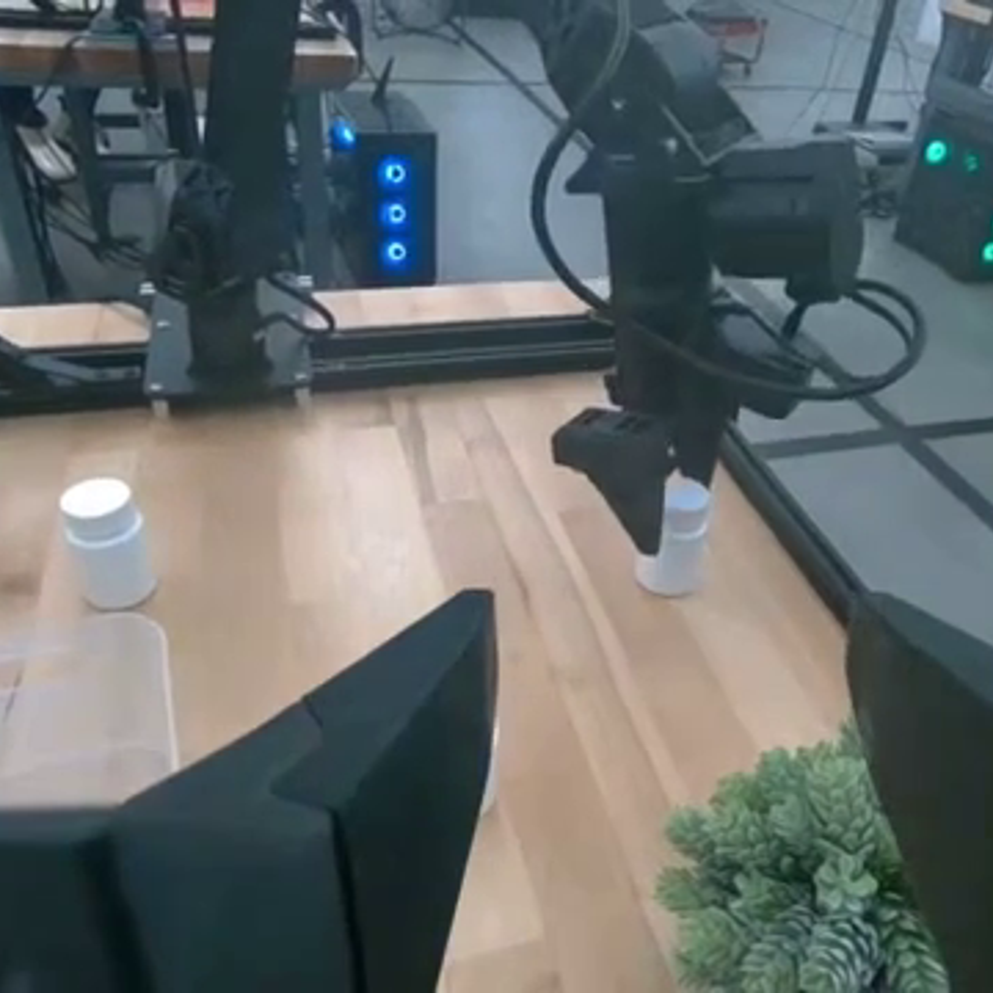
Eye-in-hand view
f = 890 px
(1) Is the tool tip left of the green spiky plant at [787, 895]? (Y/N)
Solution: Y
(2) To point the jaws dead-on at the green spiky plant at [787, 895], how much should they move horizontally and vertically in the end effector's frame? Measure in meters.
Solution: Move the gripper 0.060 meters right and 0.186 meters down.
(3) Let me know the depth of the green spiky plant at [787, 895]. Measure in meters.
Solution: Looks like 0.310 meters.
